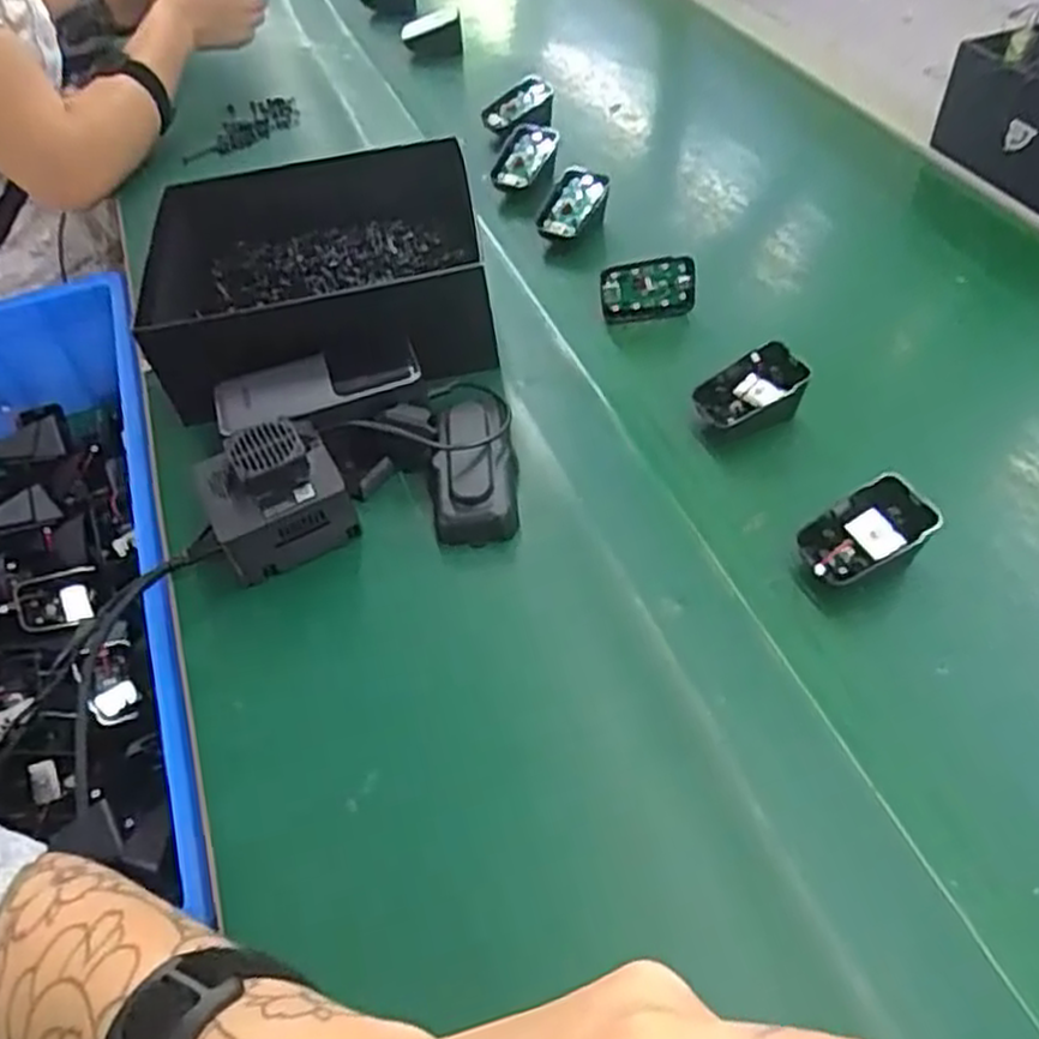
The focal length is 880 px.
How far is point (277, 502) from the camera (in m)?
0.493
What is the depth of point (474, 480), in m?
0.525
